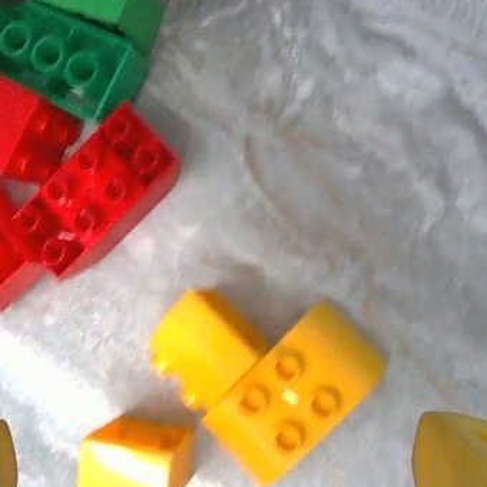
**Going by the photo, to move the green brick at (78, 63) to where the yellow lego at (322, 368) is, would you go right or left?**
right

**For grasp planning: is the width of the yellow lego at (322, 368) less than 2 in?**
yes

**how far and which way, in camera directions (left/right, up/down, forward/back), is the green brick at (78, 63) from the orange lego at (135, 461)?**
left 1 in, up 5 in, forward 1 in

